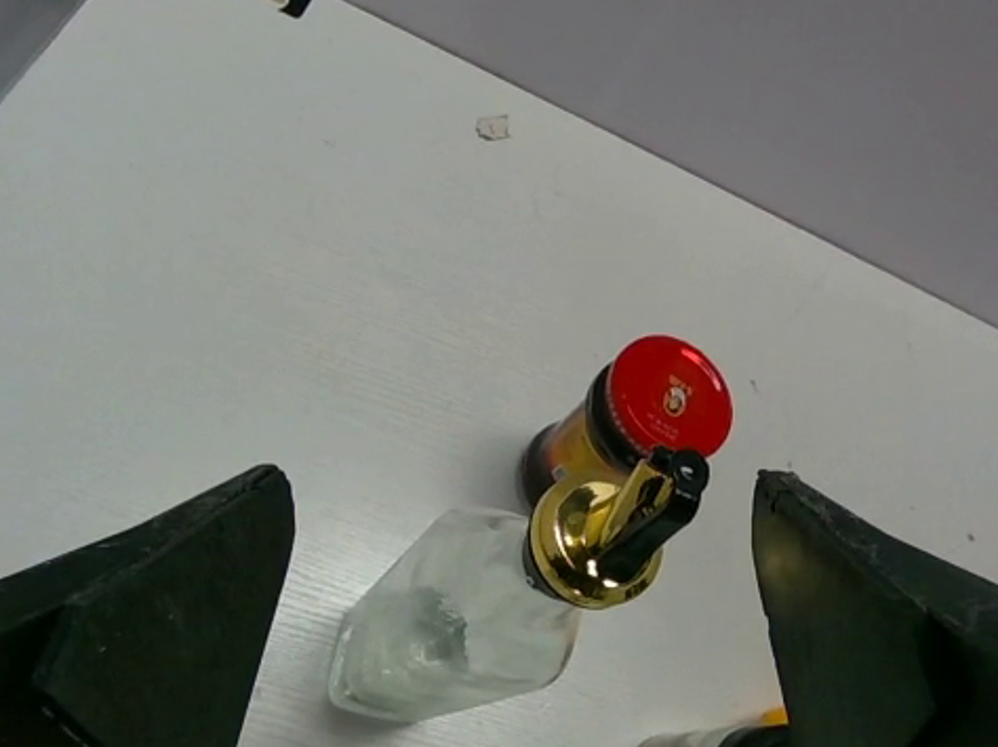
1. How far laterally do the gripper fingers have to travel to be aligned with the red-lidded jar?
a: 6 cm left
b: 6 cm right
b
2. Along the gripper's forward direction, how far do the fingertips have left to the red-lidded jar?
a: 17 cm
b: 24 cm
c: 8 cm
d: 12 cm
a
